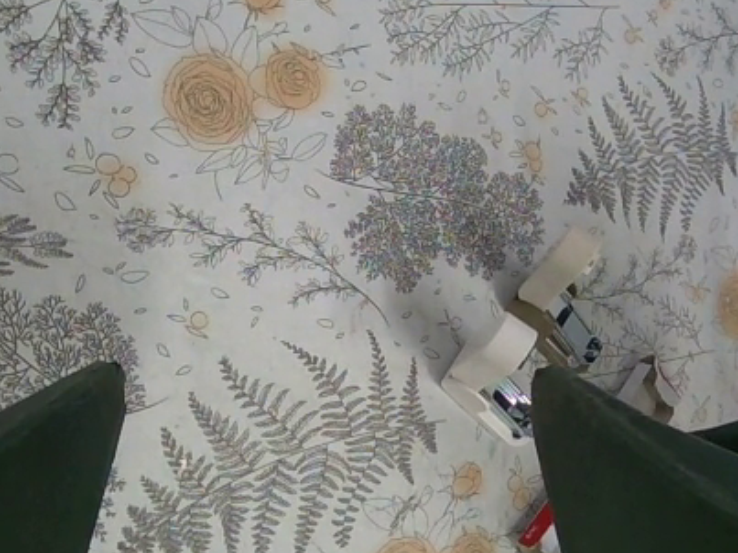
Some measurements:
Check whether the distance from the camera to the stapler at column 530, row 332 is below 0.1m. (Y/N)
Answer: N
I'd like the distance from the camera to the spot at column 121, row 48. Give it in metres.
Answer: 0.280m
How far away from the viewer does the spot at column 705, row 286 sit, in metres?
Answer: 0.456m
whats closer to the camera the spot at column 83, row 216 or the spot at column 422, row 63
Answer: The spot at column 83, row 216
Which one is deeper in the image, the spot at column 528, row 264 or the spot at column 315, row 249?
Answer: The spot at column 528, row 264
what is distance of the spot at column 447, row 237 to the camera
Give it in metres.
Answer: 0.357m
